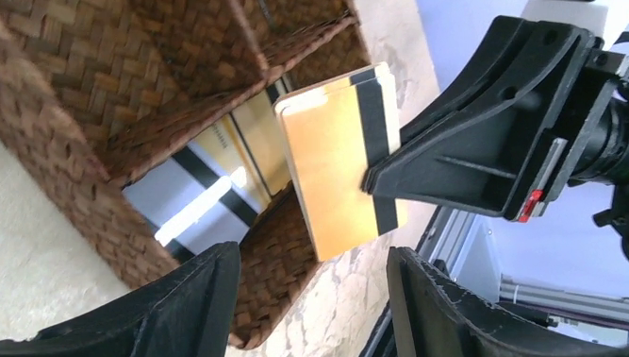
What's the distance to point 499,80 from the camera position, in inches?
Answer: 7.8 in.
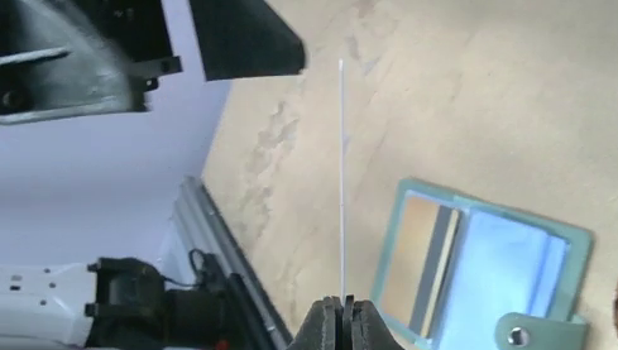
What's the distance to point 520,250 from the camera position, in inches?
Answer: 11.8 in.
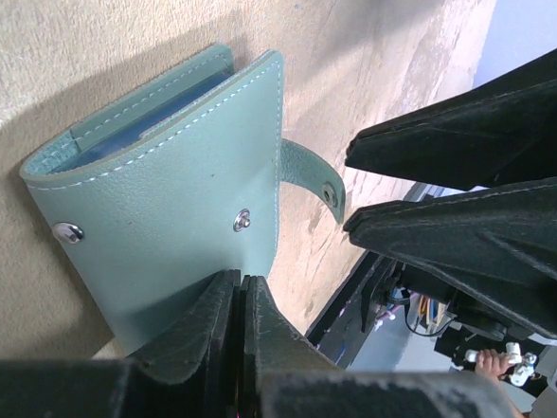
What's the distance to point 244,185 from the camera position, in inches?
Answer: 5.2 in.
